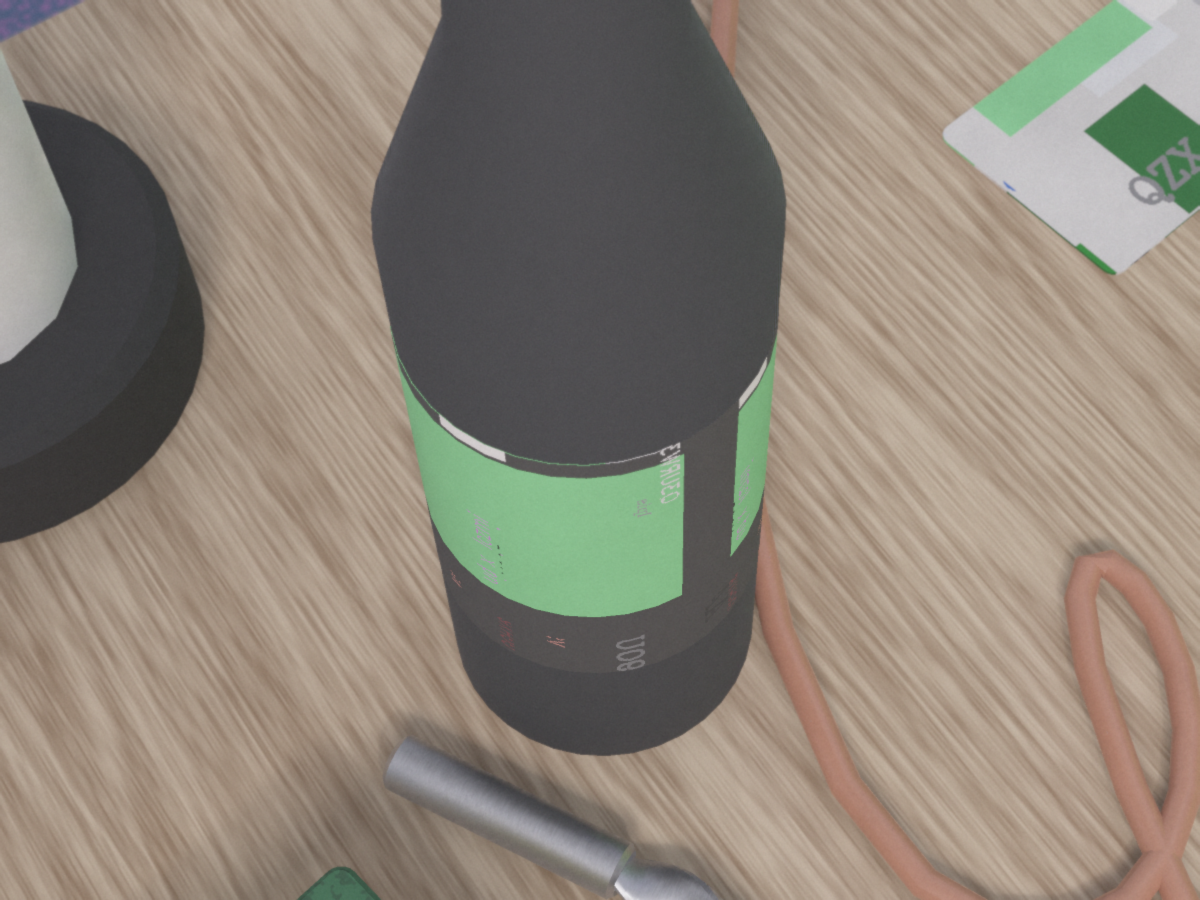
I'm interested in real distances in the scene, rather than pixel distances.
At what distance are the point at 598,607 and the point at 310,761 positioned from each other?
0.089m

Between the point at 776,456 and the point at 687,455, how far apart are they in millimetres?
128

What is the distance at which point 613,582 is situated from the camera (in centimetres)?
33.9

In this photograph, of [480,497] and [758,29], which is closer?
[480,497]

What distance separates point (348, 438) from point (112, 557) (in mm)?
55

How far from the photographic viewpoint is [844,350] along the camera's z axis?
1.475 ft

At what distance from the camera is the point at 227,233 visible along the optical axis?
0.470m

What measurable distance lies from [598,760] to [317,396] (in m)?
0.103

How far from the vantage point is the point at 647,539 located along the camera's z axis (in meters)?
0.329

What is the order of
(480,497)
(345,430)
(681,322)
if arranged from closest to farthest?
(681,322) < (480,497) < (345,430)

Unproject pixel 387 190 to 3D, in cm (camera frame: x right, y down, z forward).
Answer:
(-3.0, -3.6, 29.1)

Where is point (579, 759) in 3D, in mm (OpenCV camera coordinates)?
(-4, 60, 404)

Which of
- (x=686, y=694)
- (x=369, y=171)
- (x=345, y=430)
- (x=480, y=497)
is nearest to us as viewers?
(x=480, y=497)

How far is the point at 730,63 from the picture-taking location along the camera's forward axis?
0.483m

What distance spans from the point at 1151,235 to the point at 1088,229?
14 millimetres

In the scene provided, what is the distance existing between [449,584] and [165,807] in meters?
0.077

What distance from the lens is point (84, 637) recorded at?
0.420 metres

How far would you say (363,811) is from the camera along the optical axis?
1.313 feet

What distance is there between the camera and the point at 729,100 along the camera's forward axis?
27.8 cm

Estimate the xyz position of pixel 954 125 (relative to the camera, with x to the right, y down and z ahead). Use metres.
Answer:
(0.081, -0.075, 0.478)

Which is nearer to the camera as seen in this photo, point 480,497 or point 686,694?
point 480,497

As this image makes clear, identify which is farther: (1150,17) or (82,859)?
(1150,17)

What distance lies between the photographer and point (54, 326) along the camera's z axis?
1.366 feet
